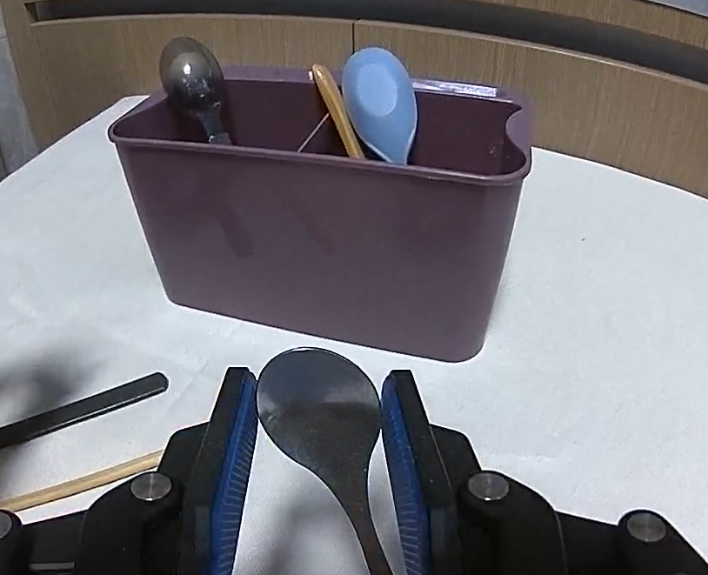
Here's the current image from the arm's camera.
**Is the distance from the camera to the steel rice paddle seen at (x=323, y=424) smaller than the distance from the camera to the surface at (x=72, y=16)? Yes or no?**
Yes.

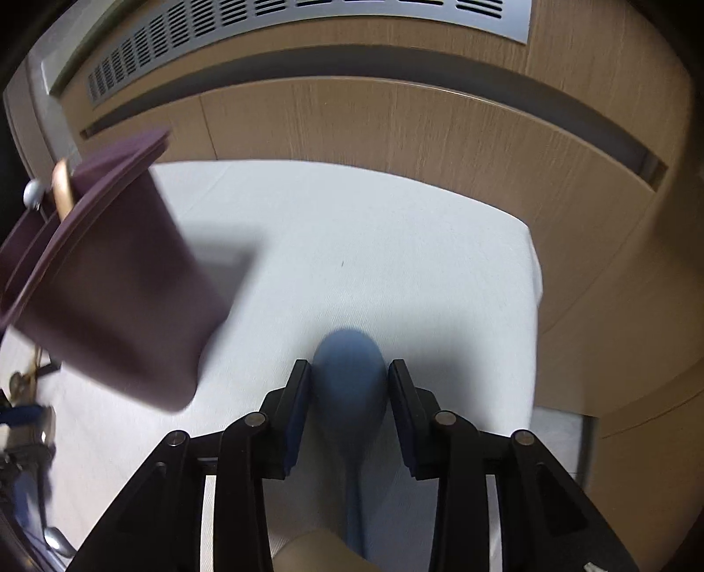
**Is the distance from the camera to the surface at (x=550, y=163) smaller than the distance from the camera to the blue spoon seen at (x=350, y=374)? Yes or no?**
No.

